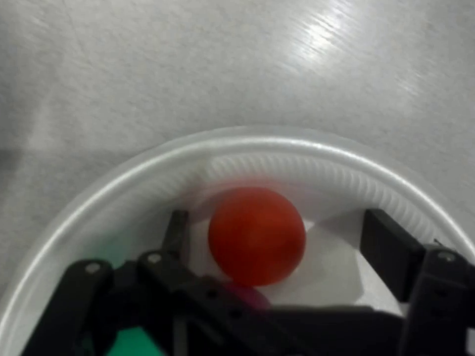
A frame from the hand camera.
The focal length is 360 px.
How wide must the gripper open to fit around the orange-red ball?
Looks like 4 cm.
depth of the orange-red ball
Around 15 cm.
